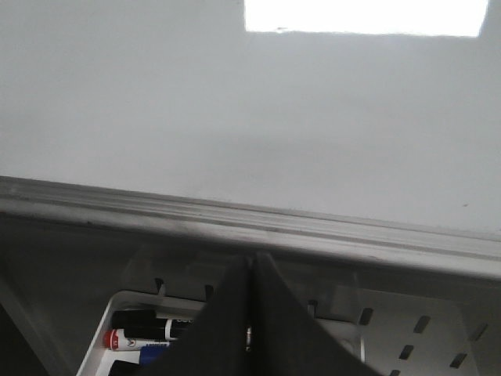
<question>If you want to line up with the white perforated tray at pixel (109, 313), is it a left or a right move?</question>
<answer>Left.</answer>
<question>Please report the left/right offset of the rail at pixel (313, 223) from the gripper. A rough figure will do.</question>
<answer>Right: 3 centimeters.</answer>
<question>how far is the white perforated tray in front of gripper along the direction its pointing
A rough figure will do.</question>
<answer>Roughly 16 centimeters.</answer>
<question>How far does the rail lie from the point of view of this shot? A rough figure will do.</question>
<answer>Roughly 20 centimeters.</answer>
<question>Say whether I should move up or down, in my camera's view, to point at the white perforated tray.</question>
<answer>Down.</answer>
